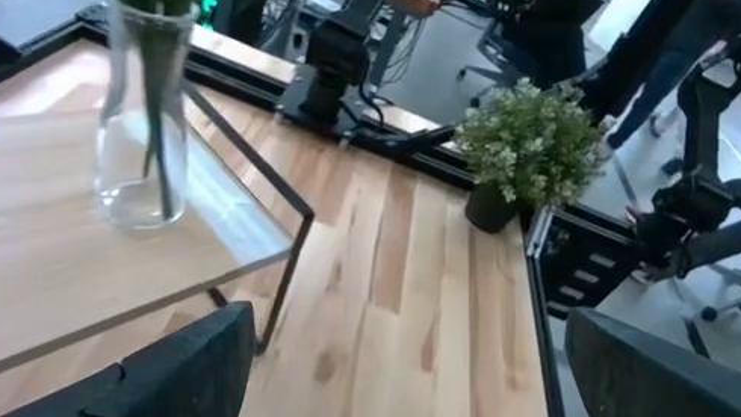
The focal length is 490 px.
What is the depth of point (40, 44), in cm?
63.5
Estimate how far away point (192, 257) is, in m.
0.325
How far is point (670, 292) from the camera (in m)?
2.501
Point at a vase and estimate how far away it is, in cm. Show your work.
Pixel: (139, 153)
Edge pixels: (102, 113), (185, 118)
Size in pixels = √((185 - 102)² + (118 - 113)²) = 83 px
Real size ≈ 4.6 cm
Depth = focal length × real size / size in pixels = 490 × 4.6 / 83 = 27.2 cm
